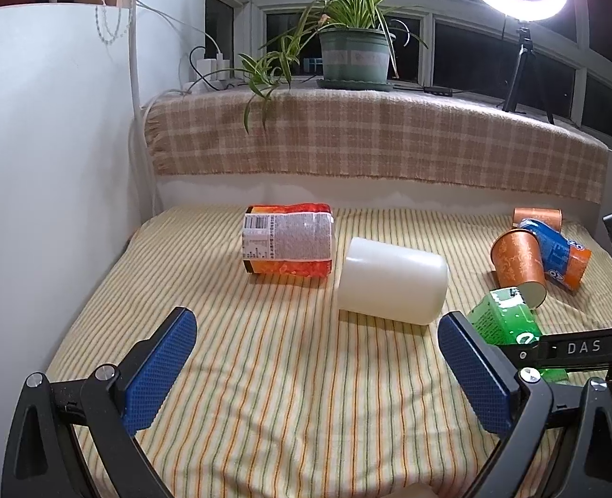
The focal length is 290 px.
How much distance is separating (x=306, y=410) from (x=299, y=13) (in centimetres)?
125.5

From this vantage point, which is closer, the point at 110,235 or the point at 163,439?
the point at 163,439

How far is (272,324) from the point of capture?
27.6 cm

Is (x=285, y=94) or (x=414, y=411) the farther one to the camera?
(x=285, y=94)

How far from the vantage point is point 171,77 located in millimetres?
488

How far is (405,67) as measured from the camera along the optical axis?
96.9 cm

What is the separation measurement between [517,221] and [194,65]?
0.726 metres

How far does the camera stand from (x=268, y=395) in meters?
0.212

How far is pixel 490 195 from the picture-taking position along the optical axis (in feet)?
1.430

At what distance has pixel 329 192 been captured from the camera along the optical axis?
47.3cm

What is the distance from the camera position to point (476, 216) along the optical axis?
461 mm

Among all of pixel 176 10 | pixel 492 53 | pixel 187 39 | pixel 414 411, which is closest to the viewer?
pixel 414 411

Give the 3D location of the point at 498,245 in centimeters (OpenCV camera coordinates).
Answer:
(24.0, 0.0, 30.7)

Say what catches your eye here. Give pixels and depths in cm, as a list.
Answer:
- yellow striped cloth [267, 403]: 20.6 cm
- green potted plant [351, 53]: 41.8 cm
- checked blanket [361, 143]: 41.6 cm
- white cup [392, 280]: 24.2 cm

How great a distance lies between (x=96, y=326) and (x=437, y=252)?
1.454ft

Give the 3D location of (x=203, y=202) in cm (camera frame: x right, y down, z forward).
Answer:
(-18.9, -8.3, 50.6)

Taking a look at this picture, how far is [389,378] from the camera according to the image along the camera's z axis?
22.1cm

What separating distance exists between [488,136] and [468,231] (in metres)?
0.161
